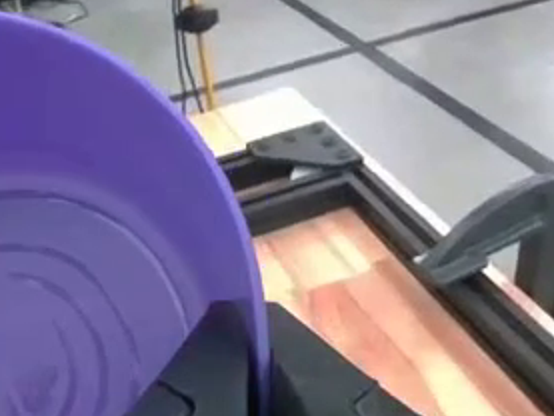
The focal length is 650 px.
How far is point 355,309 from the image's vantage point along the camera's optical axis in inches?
14.06

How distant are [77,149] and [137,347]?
0.042 metres

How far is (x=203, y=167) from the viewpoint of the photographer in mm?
97

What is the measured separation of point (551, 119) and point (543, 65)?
394mm

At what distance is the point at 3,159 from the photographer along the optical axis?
13.1 cm

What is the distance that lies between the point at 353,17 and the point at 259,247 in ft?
9.335

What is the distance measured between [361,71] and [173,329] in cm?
257.3

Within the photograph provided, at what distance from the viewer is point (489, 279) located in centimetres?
34.1

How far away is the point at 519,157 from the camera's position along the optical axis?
79.57 inches

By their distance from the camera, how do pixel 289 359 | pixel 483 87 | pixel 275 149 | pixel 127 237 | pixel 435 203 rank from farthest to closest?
pixel 483 87, pixel 435 203, pixel 275 149, pixel 127 237, pixel 289 359

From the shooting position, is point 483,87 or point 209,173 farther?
point 483,87

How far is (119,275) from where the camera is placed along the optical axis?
0.437ft

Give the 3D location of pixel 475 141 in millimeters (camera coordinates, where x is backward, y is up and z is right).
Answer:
(-2118, 207, 603)

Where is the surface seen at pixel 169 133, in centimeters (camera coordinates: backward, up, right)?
(-10.4, 1.2, -1.8)

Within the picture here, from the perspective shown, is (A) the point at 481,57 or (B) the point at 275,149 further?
(A) the point at 481,57

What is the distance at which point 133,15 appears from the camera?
11.294 ft

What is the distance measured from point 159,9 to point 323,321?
11.040 feet

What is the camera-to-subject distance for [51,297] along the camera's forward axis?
0.133 m

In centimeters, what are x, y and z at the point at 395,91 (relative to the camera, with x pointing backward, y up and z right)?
(-245.0, 42.5, 41.7)

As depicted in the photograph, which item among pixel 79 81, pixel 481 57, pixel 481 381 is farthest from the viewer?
pixel 481 57

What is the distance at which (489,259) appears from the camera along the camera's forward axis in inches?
13.60

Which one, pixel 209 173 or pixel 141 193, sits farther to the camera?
pixel 141 193

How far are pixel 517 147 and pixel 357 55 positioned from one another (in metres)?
0.889
